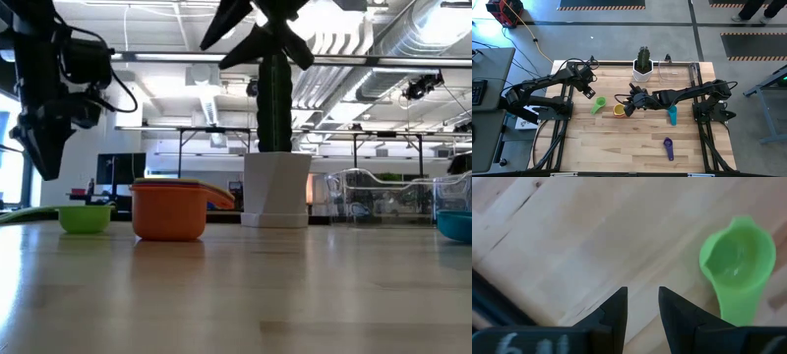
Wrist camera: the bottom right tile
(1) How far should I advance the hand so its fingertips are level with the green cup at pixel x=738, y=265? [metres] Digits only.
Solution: 0.069
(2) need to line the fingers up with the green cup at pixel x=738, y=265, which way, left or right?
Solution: right
